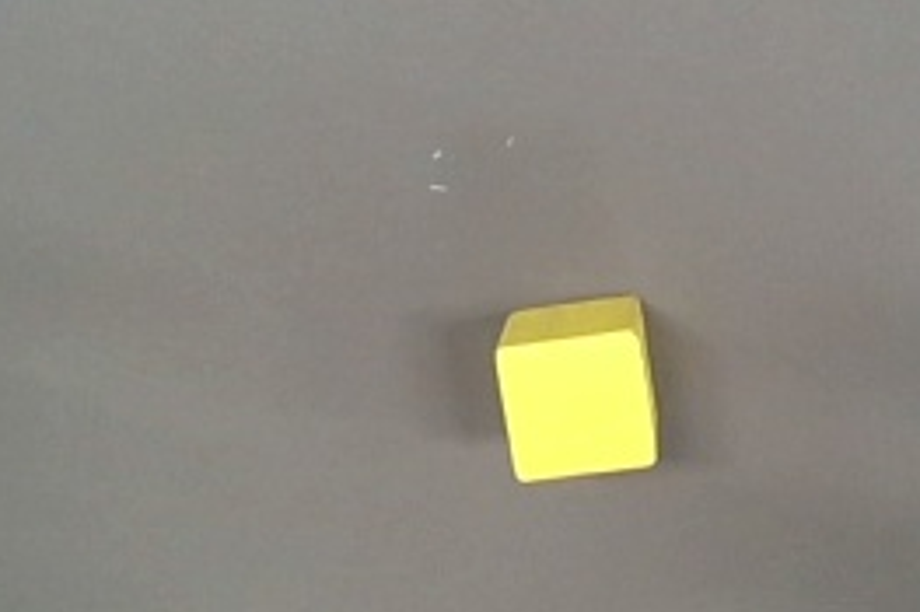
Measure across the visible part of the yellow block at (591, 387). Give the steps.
True size ≈ 4.8 cm
Edge pixels: (505, 399), (647, 380)
Size in the image = √((647 - 505)² + (399 - 380)²) = 143 px
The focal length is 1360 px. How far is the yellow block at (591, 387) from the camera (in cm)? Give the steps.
Distance from the camera = focal length × true size / size in the image = 1360 × 4.8 / 143 = 45.7 cm
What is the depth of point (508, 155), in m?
0.493
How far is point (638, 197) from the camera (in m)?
0.493
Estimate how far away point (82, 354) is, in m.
0.523
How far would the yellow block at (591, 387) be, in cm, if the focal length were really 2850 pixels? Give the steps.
Distance from the camera = focal length × true size / size in the image = 2850 × 4.8 / 143 = 95.7 cm
